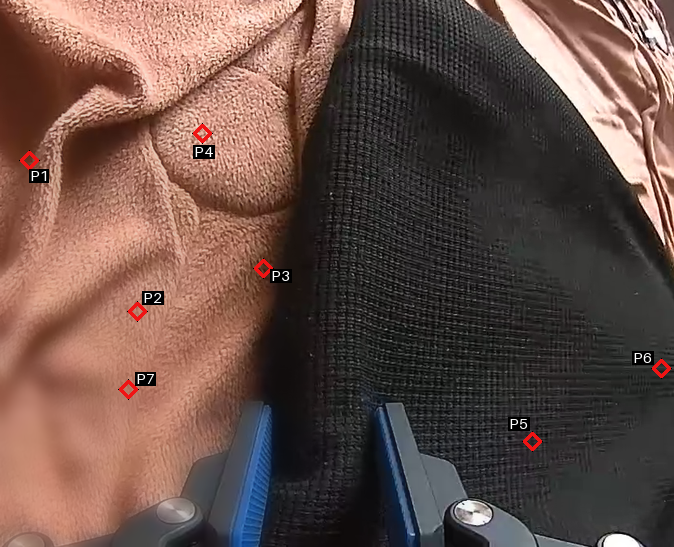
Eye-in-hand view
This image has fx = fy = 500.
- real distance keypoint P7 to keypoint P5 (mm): 130
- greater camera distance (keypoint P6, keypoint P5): keypoint P6
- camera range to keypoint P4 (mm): 135
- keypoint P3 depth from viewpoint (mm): 140
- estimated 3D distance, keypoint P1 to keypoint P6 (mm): 290
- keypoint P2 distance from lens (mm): 113
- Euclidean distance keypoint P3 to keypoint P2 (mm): 40
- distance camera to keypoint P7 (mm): 107
